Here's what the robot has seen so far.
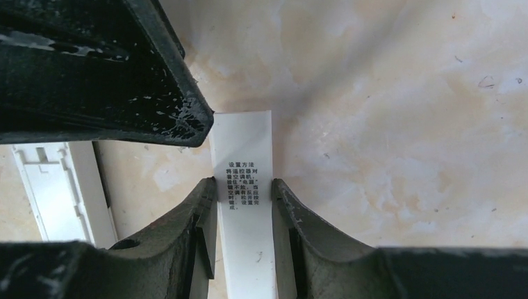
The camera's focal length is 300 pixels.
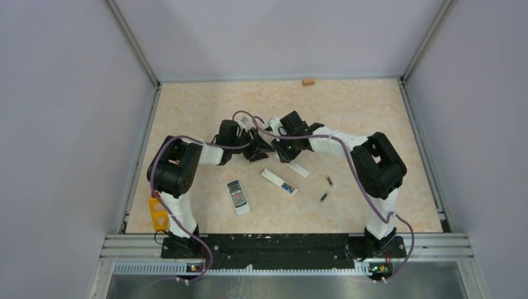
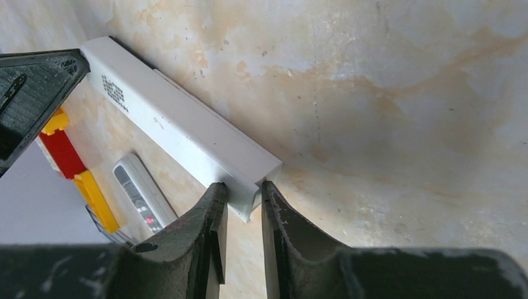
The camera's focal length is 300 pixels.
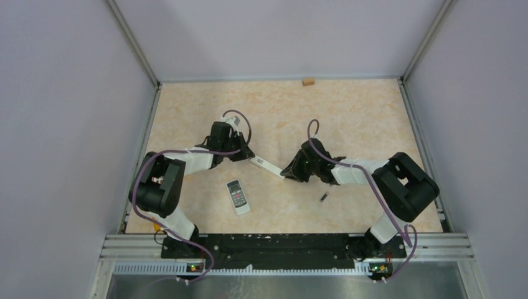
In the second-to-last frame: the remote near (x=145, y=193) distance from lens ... 27.3 cm
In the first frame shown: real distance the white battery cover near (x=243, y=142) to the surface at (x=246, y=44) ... 4.5 cm
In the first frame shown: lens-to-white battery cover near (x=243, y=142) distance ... 14.4 cm
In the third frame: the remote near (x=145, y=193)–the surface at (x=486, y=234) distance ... 25.2 cm
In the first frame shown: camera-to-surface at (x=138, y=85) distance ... 7.2 cm
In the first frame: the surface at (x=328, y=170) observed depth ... 15.6 cm
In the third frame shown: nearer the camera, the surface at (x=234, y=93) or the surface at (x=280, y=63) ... The surface at (x=280, y=63)
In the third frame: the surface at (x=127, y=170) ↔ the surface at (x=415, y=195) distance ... 24.2 cm
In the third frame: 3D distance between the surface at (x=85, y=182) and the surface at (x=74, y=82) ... 34.1 cm
